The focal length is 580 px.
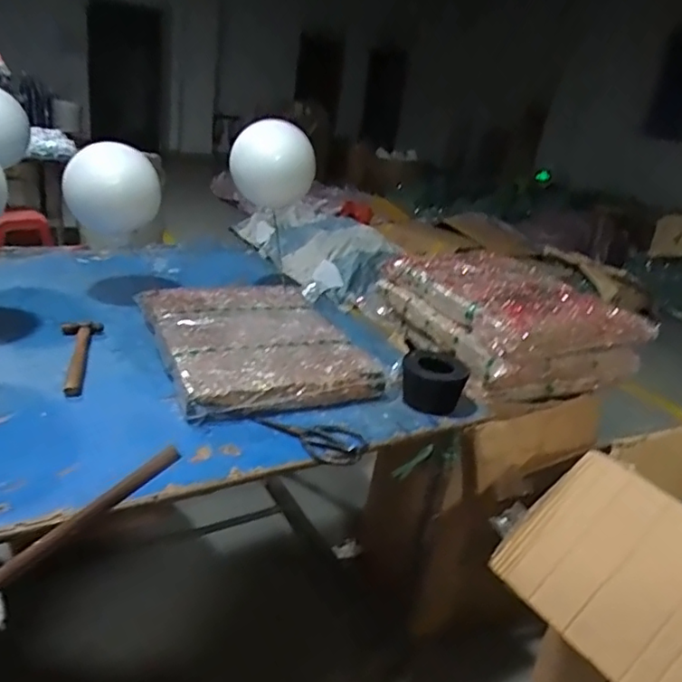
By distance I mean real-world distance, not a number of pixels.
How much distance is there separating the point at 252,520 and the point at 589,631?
1061 millimetres

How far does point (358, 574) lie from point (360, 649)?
22.5 centimetres

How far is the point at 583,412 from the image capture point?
4.126 ft

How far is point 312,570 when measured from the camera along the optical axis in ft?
5.107

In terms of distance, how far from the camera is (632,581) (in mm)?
812

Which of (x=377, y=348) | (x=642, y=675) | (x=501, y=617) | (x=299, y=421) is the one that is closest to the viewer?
(x=642, y=675)

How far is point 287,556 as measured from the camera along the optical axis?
5.190 ft

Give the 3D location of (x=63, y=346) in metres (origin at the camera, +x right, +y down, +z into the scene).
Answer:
(-0.556, 0.012, 1.166)

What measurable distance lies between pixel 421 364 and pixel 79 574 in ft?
3.770

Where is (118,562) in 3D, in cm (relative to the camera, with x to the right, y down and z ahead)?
(-61.7, 61.2, 161.3)

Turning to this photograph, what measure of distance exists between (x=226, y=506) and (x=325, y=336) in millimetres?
876

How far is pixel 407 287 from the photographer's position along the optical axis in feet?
4.908

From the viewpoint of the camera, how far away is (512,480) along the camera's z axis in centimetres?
126.7

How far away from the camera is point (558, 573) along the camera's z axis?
0.870 metres

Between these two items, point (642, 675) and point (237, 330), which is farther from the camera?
point (237, 330)

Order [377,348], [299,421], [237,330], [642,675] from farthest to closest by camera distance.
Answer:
[377,348]
[237,330]
[299,421]
[642,675]

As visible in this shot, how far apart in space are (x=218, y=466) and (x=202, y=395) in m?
0.148

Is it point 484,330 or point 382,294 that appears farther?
point 382,294

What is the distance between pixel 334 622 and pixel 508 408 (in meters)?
0.686

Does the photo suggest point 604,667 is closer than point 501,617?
Yes

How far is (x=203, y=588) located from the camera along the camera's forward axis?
1483 millimetres

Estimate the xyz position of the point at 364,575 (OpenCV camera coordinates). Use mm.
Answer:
(62, 629, 1564)

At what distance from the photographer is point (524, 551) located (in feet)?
2.968
